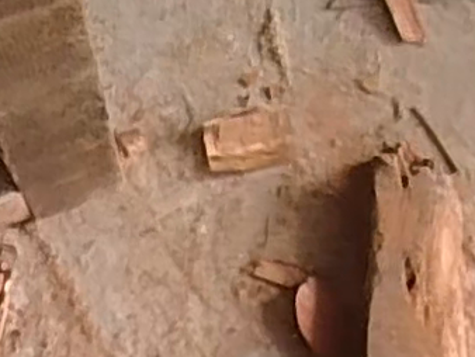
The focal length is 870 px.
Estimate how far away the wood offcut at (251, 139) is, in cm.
54.9
